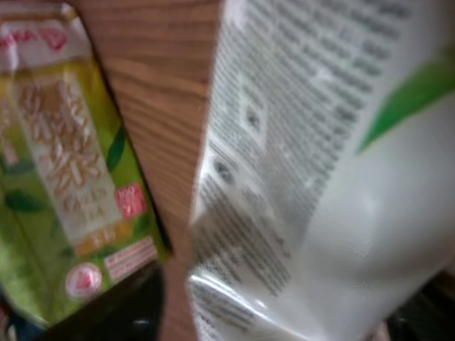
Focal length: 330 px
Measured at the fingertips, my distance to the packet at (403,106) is 2.4 inches.
